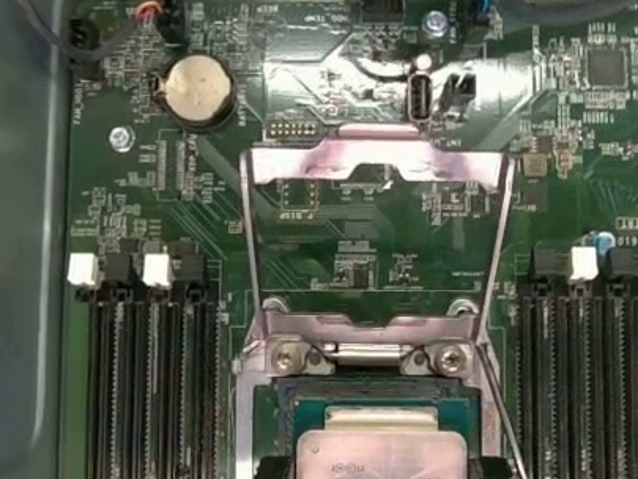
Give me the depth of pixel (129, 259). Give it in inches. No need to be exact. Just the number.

7

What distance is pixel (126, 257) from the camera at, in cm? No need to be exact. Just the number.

17

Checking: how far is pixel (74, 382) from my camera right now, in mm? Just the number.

184

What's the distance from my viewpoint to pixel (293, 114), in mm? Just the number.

188

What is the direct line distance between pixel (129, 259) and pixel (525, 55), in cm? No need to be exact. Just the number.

13

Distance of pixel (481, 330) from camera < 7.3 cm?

No

